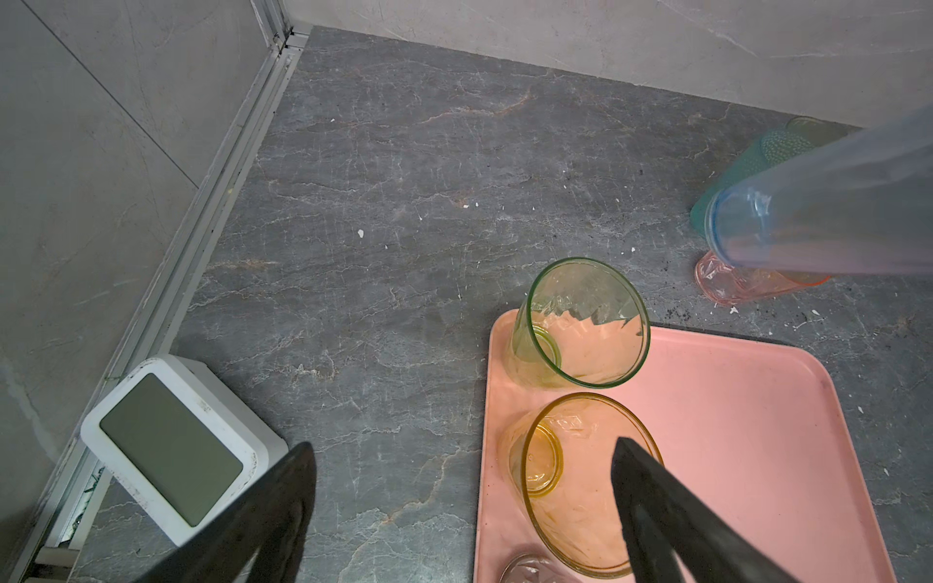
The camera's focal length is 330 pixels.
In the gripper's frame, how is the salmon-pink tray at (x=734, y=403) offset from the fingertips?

In the end effector's own frame, reaching the salmon-pink tray at (x=734, y=403) takes a move of 288 mm right, 181 mm down and 188 mm forward.

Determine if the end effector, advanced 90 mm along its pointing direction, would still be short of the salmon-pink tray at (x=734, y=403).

yes

